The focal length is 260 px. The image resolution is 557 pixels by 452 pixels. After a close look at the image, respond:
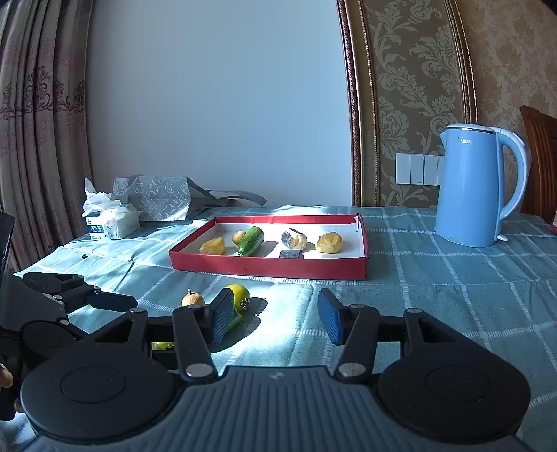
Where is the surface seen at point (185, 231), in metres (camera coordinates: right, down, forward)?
(-0.215, 0.000, 0.594)

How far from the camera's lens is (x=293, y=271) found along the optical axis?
0.361 m

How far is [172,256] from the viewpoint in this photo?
1.332ft

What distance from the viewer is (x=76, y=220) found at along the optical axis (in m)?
0.977

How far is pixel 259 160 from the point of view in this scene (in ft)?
2.852

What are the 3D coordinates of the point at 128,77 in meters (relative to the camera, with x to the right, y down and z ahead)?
(-0.666, -0.698, 0.891)

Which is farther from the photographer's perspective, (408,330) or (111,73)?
(111,73)

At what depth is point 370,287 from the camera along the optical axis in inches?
12.93

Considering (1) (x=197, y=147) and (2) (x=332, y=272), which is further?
(1) (x=197, y=147)

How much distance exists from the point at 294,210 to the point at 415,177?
372 mm

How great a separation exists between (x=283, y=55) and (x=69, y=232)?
1147mm

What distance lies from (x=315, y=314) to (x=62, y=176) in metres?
1.244

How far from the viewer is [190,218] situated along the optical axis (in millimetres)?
665

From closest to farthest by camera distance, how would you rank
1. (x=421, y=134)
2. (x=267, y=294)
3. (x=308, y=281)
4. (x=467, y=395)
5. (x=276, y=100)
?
(x=467, y=395) → (x=267, y=294) → (x=308, y=281) → (x=421, y=134) → (x=276, y=100)

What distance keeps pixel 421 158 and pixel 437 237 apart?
0.310m

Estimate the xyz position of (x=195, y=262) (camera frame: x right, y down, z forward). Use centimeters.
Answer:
(-12.8, 5.0, 39.9)

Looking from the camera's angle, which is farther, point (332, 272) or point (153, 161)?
point (153, 161)

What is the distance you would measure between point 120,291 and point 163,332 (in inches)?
13.58

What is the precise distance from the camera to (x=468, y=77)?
514 mm

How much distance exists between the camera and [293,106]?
776 millimetres

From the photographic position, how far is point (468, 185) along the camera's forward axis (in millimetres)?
384

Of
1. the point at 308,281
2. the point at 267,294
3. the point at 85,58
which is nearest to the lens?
the point at 267,294

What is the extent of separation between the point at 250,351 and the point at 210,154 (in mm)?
814
